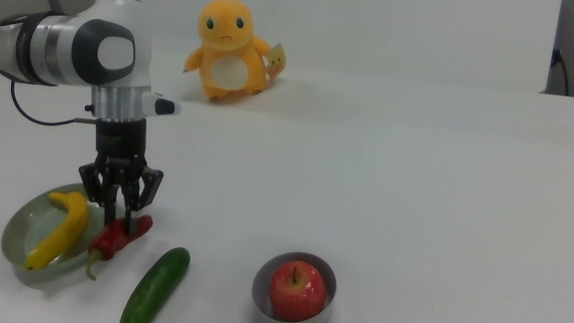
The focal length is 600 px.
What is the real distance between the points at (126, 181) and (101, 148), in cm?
6.4
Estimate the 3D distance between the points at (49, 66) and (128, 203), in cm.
24.9
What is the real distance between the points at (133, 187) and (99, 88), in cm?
16.9
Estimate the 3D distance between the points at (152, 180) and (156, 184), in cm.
2.2
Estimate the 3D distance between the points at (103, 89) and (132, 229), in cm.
22.4
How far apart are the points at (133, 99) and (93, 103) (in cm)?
6.1
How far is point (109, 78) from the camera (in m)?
0.838
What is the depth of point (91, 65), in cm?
79.8
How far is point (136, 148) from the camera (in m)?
0.910
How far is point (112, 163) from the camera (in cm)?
92.9
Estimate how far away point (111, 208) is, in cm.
94.7
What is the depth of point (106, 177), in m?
0.928
